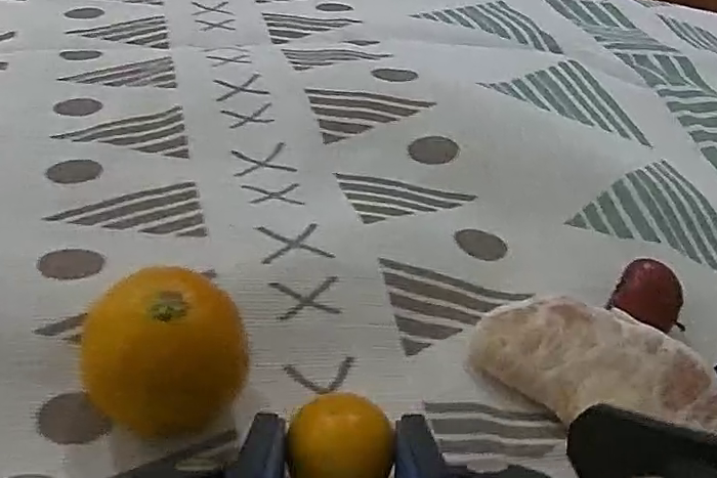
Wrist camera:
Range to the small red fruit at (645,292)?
208 millimeters

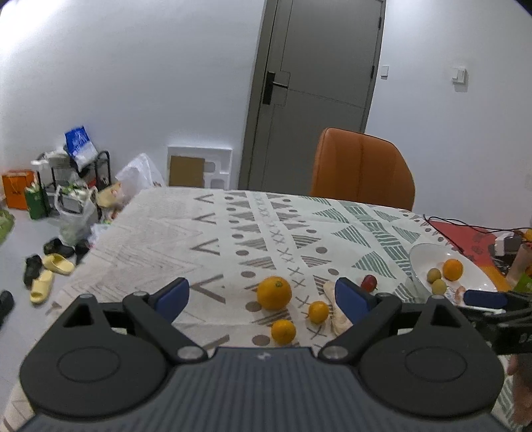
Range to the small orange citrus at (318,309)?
253 millimeters

